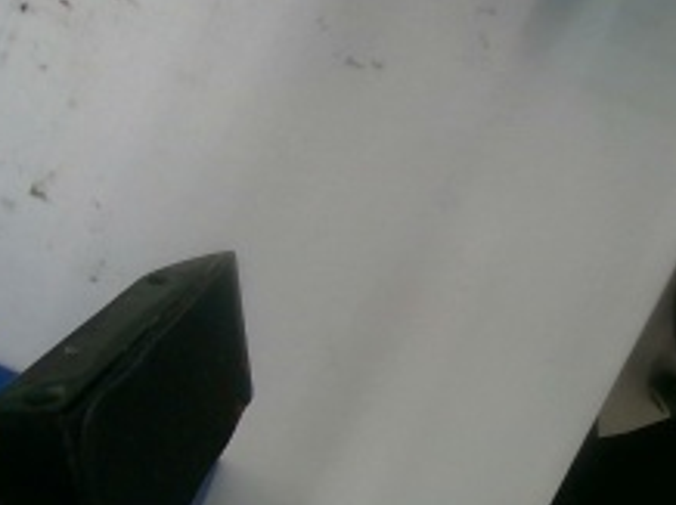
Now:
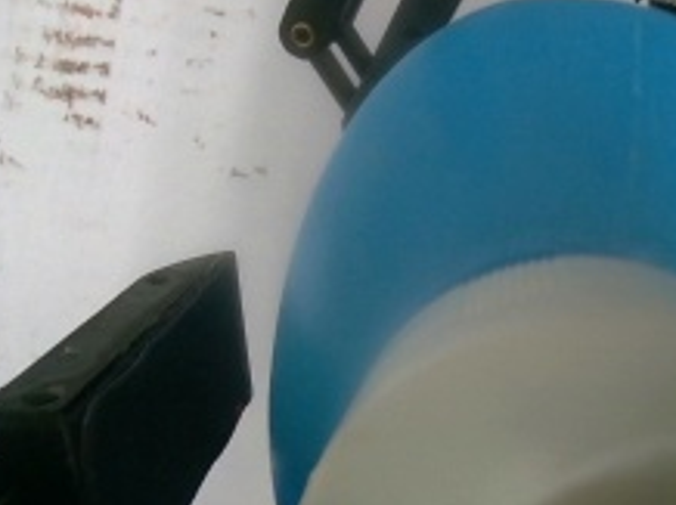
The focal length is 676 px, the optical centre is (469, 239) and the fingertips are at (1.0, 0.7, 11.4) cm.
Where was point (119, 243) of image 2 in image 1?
[213, 106]
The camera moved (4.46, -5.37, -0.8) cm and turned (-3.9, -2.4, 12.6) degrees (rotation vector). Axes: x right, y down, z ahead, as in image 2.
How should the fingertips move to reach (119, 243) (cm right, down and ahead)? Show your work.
Match in image 1: (213, 106)
Lens distortion: small
With the camera's turn undone = (213, 106) rotated by (3.9, 2.4, -12.6) degrees = (214, 117)
Parallax in y = 117 - 243 = -126 px
Pixels from centre = 117 - 239 = -122 px
Depth = (focal length × move down - pixels from centre × move ahead) / parallax = (676 × (-5.37) - (-122) × (-0.8)) / (-126) = (-3630.12 - 97.6) / (-126) = -3727.72 / (-126) = 29.6 cm
Right of the camera = (x - centre x) × depth / focal length = (119 - 469) × 29.6 / 676 = -15.3 cm
Down from the camera = (y - centre y) × depth / focal length = (243 - 239) × 29.6 / 676 = 0.2 cm
Offset = (right, down, depth) - fingertips = (-15.3, 0.2, 29.6) - (1.0, 0.7, 11.4) = (-16.3, -0.5, 18.2) cm
Would closing now pinch that exact spot? no
